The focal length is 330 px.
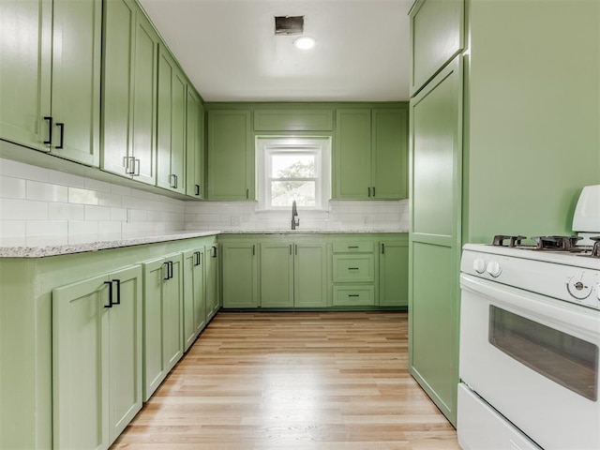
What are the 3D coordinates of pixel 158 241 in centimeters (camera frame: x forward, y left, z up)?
(187, 81, -9)

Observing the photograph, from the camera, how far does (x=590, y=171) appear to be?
1500mm

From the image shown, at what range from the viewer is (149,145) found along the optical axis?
2.29 meters

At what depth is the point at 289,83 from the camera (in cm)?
331

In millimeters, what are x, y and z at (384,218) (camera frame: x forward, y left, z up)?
(4137, -1070, 77)

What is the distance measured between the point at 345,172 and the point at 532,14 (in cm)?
250

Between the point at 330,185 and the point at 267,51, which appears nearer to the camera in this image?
the point at 267,51

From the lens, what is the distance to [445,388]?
5.45ft

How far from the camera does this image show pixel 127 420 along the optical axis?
5.06 feet

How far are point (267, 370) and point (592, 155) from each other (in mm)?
2155

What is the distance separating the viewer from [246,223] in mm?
4078

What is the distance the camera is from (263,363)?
2338mm

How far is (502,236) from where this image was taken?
4.26ft

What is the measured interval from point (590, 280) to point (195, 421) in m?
1.73

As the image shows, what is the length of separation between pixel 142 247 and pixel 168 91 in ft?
5.05

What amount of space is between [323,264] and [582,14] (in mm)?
2753

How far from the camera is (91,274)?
124 centimetres

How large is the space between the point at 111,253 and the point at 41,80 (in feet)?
2.32

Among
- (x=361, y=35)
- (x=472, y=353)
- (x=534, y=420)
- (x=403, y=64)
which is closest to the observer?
(x=534, y=420)

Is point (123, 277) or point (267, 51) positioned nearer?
point (123, 277)

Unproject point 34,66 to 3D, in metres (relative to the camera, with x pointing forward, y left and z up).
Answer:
(1.21, 0.98, 0.58)

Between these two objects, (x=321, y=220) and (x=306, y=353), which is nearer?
(x=306, y=353)

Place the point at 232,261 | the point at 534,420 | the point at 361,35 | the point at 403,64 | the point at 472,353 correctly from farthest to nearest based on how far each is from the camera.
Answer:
the point at 232,261 → the point at 403,64 → the point at 361,35 → the point at 472,353 → the point at 534,420
